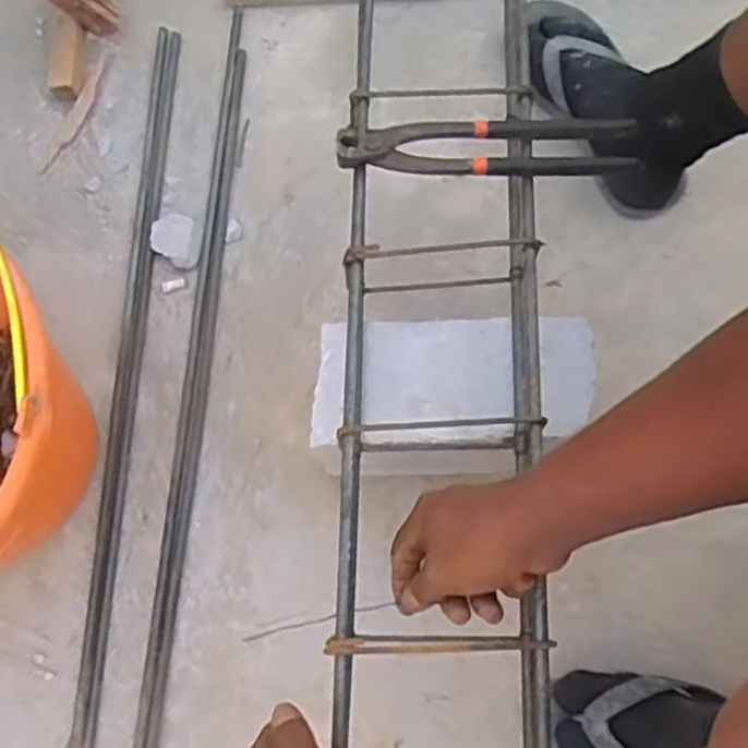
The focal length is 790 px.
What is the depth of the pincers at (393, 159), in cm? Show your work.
Endpoints: (338, 157), (632, 159)
True span ≈ 22.7 cm
Apparent span = sqrt((632 - 338)^2 + (159 - 157)^2) = 294 px
Distance from the camera = focal length * true span / apparent span = 790 * 22.7 / 294 = 61.0 cm
